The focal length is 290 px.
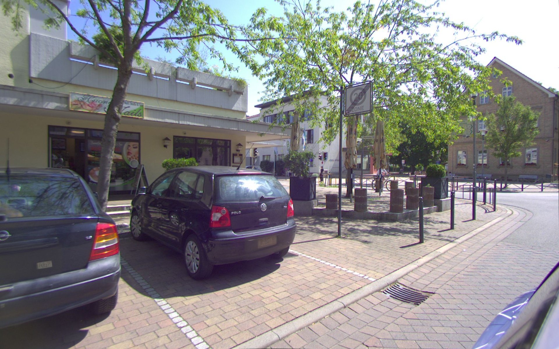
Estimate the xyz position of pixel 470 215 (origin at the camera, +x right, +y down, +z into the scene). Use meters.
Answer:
(5.69, 1.26, 8.46)

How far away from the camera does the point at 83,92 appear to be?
34.1 feet

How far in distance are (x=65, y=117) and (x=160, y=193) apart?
23.6 feet

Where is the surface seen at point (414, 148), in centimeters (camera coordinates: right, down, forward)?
(2934, -462, 6129)

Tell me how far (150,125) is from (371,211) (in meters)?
8.98

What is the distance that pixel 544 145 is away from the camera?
111 feet

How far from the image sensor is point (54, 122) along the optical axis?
32.2ft

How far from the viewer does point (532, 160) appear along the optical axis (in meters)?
40.7

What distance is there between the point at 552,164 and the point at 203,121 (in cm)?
4103

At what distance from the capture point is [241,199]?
13.1ft

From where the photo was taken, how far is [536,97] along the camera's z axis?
34.3 meters

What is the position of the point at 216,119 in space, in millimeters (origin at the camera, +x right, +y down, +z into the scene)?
(-2367, -1979, 11454)

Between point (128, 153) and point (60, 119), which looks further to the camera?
point (128, 153)

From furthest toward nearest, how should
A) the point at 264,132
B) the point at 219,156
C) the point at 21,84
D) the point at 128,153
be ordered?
the point at 219,156 → the point at 264,132 → the point at 128,153 → the point at 21,84

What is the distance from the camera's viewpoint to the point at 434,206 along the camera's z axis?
29.6ft

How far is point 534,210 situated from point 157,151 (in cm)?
1390

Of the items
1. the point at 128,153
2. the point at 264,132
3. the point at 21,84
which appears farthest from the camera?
the point at 264,132

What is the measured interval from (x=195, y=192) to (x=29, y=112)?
8.27 meters

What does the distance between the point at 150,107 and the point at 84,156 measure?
32.6 feet

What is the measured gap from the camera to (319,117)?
1414 cm

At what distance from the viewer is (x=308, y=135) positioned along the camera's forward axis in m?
41.9

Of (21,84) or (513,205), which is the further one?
(513,205)

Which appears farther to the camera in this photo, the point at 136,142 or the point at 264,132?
the point at 264,132
